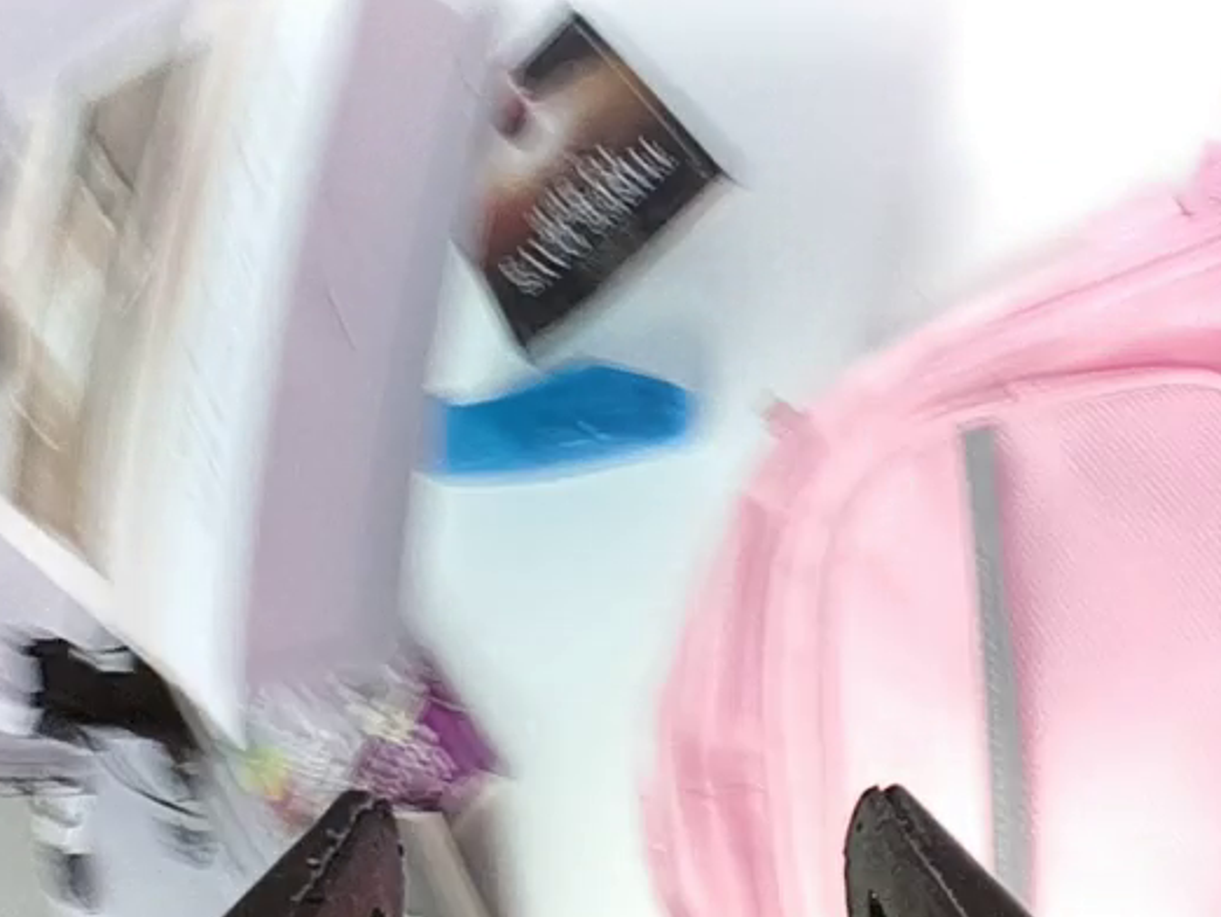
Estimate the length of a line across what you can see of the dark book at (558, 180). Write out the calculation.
Actual size ~ 14.1 cm
Edge pixels: (483, 256), (650, 89)
Size in pixels = sqrt((650 - 483)**2 + (256 - 89)**2) = 236 px
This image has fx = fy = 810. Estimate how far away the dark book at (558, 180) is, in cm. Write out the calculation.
Distance = focal length * actual size / size in pixels = 810 * 14.1 / 236 = 48.4 cm
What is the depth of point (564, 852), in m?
0.377
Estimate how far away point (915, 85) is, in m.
0.346
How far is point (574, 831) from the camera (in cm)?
37.7
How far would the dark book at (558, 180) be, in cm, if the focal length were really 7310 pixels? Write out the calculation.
Distance = focal length * actual size / size in pixels = 7310 * 14.1 / 236 = 436.7 cm
